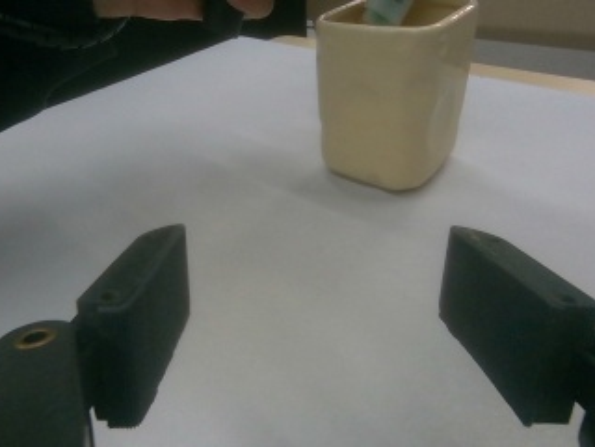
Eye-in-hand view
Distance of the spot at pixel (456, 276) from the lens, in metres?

0.096

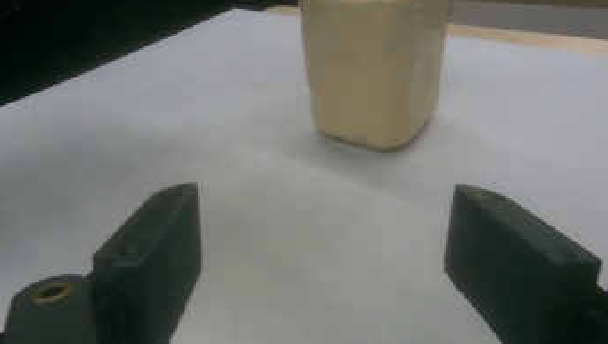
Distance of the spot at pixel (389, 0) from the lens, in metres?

0.224

